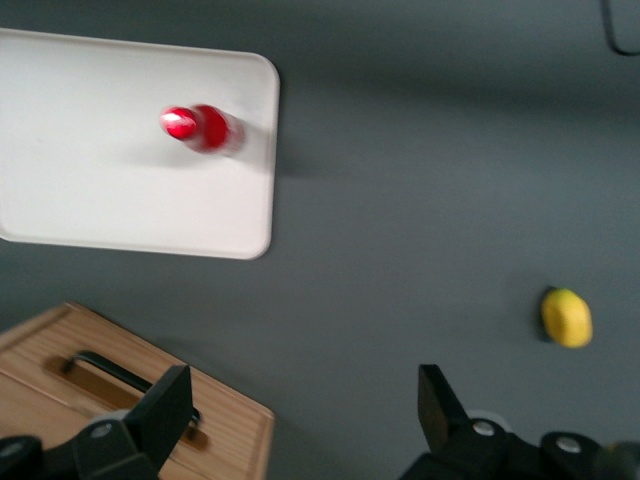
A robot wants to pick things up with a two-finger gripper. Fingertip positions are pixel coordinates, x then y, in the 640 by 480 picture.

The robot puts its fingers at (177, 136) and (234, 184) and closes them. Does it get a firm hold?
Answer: No

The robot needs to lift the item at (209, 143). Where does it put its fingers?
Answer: [[191, 160], [206, 99]]

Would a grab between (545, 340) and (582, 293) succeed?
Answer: Yes

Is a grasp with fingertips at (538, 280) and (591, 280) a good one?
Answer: No

